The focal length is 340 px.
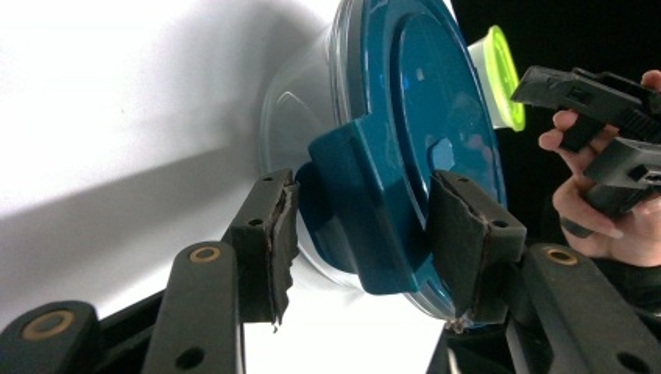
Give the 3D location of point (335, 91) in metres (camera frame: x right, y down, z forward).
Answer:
(0.001, -0.025, 0.088)

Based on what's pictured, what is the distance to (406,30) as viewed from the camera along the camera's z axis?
10.4 centimetres

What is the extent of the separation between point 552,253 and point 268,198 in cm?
6.0

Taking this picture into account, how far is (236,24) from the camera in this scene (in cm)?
14.8

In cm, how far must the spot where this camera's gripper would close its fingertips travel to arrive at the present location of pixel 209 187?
5.6

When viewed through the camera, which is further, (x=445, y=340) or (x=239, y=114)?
(x=445, y=340)

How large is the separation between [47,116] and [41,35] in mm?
23

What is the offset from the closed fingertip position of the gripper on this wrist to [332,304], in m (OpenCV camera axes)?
(-0.009, 0.055, 0.053)

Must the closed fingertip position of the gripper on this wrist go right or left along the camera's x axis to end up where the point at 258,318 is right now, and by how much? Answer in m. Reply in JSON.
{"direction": "left", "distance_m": 0.026}

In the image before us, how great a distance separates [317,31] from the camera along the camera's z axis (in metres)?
0.196

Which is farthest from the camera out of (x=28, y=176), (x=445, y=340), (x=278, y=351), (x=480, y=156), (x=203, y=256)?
(x=445, y=340)

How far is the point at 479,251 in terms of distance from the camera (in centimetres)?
6.8

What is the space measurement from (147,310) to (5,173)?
0.057m

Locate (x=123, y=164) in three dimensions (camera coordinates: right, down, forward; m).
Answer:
(-0.063, -0.007, 0.103)

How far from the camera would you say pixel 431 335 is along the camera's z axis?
0.236 m

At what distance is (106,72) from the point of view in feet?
0.340

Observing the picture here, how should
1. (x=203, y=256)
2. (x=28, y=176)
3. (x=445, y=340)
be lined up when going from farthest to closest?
(x=445, y=340), (x=28, y=176), (x=203, y=256)

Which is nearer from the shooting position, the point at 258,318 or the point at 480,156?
the point at 258,318

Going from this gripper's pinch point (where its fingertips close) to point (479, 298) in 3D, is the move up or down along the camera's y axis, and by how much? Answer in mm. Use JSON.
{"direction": "down", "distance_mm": 22}

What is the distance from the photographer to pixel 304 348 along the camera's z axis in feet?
0.479

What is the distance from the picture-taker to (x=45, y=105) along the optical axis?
90 millimetres

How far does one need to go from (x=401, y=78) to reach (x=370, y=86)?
18 millimetres

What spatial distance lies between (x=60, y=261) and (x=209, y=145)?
5.9cm

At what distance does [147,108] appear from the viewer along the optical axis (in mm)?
112

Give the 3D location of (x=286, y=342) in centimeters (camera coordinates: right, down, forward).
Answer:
(-1.8, 6.4, 13.9)

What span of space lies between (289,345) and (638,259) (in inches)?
10.72
